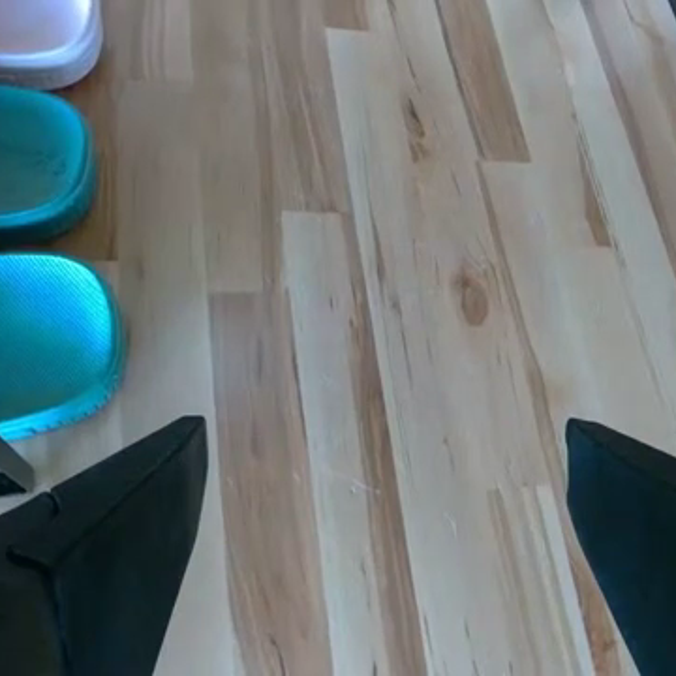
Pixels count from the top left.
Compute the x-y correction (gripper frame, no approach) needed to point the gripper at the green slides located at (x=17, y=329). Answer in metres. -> left 0.151 metres, down 0.029 metres
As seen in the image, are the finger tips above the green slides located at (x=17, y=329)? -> no
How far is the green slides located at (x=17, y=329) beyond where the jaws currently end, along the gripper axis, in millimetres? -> around 152 millimetres
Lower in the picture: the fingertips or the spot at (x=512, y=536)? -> the spot at (x=512, y=536)
